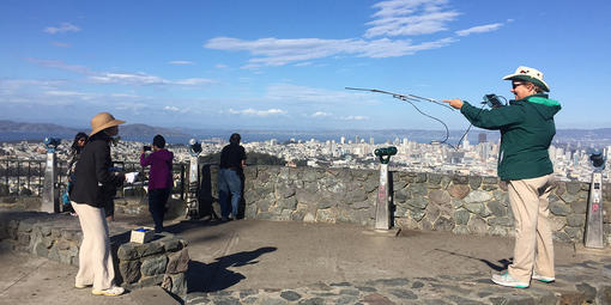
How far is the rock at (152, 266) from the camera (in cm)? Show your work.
Edges: (140, 268), (167, 263)
True size ~ 28.5 cm
Apparent size = sqrt((167 - 140)**2 + (268 - 263)**2) = 27 px
Focal length ~ 460 px
Depth = focal length * true size / apparent size = 460 * 28.5 / 27 = 485.6 cm
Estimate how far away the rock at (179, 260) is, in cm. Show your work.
Edges: (184, 248), (183, 272)
True size ~ 25.5 cm
Apparent size = sqrt((184 - 183)**2 + (272 - 248)**2) = 24 px
Depth = focal length * true size / apparent size = 460 * 25.5 / 24 = 488.8 cm
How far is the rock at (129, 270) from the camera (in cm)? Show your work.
Edges: (129, 260), (129, 284)
True size ~ 23.5 cm
Apparent size = 284 - 260 = 24 px
Depth = focal length * true size / apparent size = 460 * 23.5 / 24 = 450.4 cm
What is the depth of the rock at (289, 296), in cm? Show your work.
Edges: (280, 292), (301, 297)
True size ~ 18.2 cm
Apparent size = sqrt((301 - 280)**2 + (297 - 292)**2) = 22 px
Depth = focal length * true size / apparent size = 460 * 18.2 / 22 = 380.5 cm
